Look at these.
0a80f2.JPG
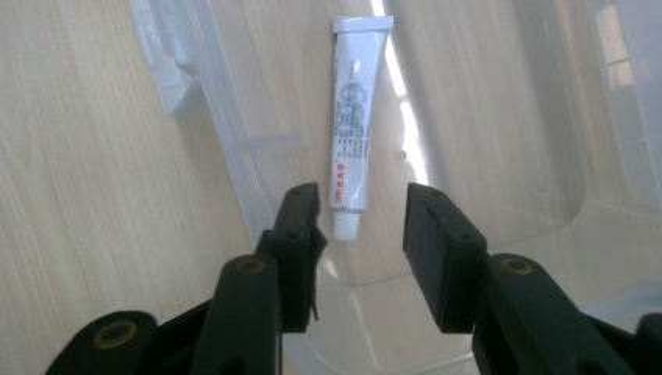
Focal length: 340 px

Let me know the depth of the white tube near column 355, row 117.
~19.2 centimeters
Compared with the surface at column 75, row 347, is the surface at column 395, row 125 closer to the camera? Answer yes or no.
no
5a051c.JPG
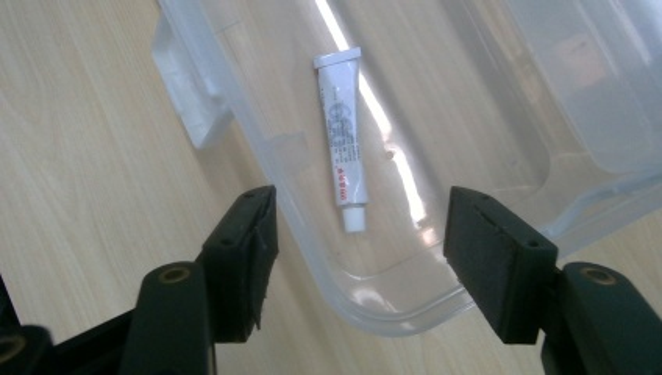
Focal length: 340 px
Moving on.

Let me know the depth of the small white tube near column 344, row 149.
~23.1 centimeters
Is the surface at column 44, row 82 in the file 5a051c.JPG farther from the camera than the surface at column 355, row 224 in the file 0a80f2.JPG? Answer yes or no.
yes
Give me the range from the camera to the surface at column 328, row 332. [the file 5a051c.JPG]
~24.0 centimeters
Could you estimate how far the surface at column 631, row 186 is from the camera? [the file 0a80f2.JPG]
~21.9 centimeters
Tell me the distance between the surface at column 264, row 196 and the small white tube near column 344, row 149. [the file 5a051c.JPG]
~14.2 centimeters
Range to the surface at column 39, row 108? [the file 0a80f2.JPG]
~20.4 centimeters
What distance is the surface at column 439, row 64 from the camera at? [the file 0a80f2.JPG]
~20.8 centimeters
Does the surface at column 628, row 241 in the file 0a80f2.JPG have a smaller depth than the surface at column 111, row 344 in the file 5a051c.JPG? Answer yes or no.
no
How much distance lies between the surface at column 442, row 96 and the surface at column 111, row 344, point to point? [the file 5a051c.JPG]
~24.9 centimeters
